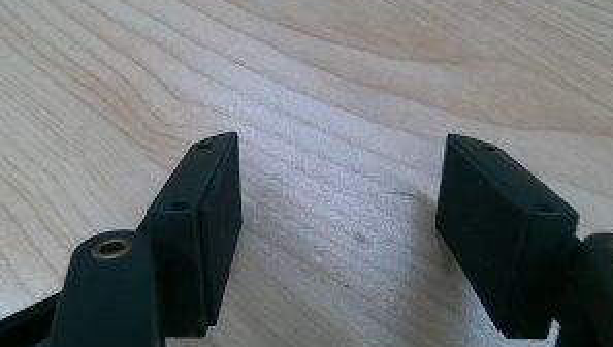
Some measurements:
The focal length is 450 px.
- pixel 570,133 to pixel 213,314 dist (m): 0.105
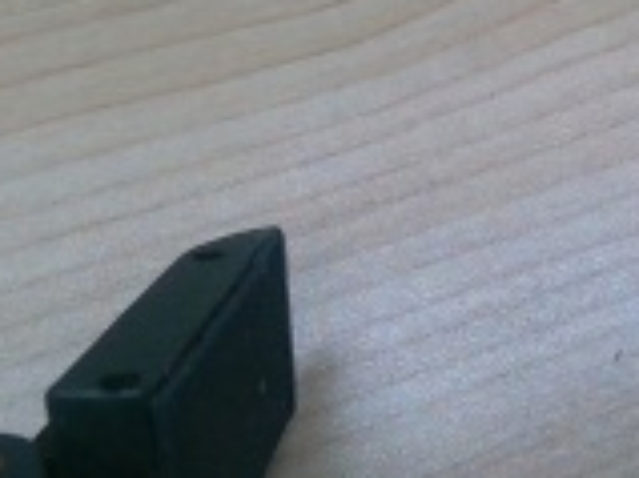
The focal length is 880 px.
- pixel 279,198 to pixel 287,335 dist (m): 0.037
